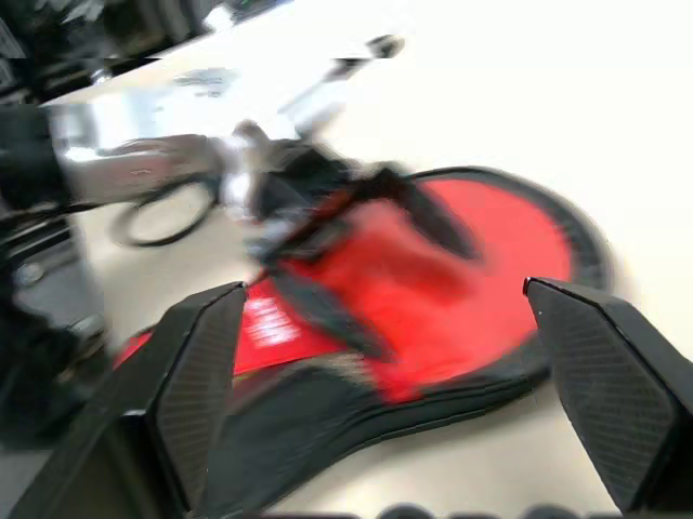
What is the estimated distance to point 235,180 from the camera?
21.2 centimetres

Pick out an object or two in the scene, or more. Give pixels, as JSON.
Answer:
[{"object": "case", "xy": [476, 266]}]

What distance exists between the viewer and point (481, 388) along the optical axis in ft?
0.64

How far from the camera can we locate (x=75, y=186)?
0.25 metres

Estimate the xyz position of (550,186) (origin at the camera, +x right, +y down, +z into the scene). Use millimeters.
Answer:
(139, -48, 282)

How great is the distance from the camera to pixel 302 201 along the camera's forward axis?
21.6 cm

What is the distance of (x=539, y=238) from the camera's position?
246 mm

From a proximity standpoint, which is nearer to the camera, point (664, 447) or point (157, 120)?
point (664, 447)

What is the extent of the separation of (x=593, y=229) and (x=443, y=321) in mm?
112

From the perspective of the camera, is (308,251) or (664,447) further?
(308,251)

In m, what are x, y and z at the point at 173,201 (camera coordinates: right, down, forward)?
(-0.136, -0.047, 0.347)

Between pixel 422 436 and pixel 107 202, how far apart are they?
230 mm

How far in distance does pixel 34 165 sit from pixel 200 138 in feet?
0.34

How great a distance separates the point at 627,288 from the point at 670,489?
19.4 cm

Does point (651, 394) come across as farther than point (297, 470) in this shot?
No

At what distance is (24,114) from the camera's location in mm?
242

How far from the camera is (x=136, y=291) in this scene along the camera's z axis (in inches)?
11.33

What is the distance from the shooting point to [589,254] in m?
0.23
